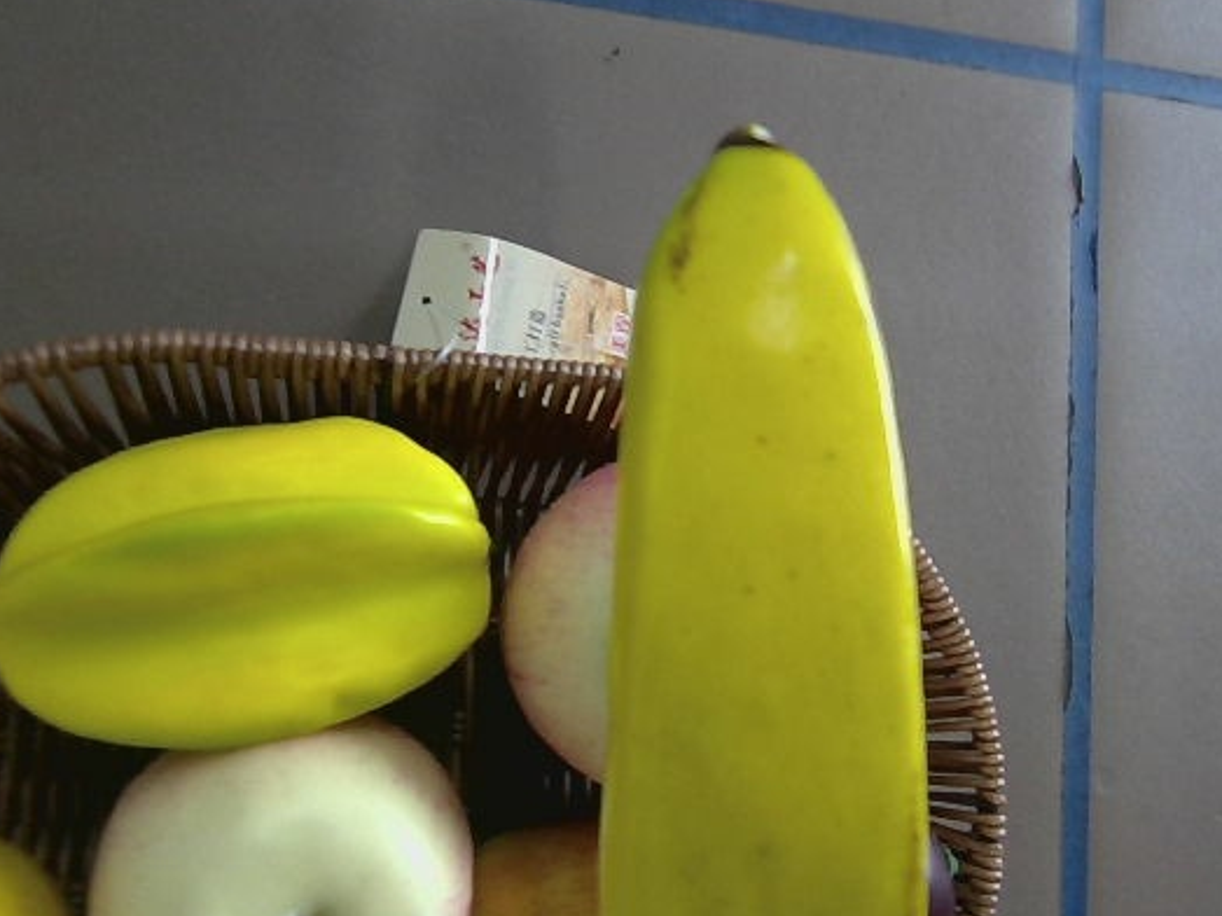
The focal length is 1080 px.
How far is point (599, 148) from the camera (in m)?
0.309
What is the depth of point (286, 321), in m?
0.286
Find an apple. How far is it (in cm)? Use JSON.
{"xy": [279, 886], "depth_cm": 20.9}
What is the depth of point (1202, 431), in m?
0.361
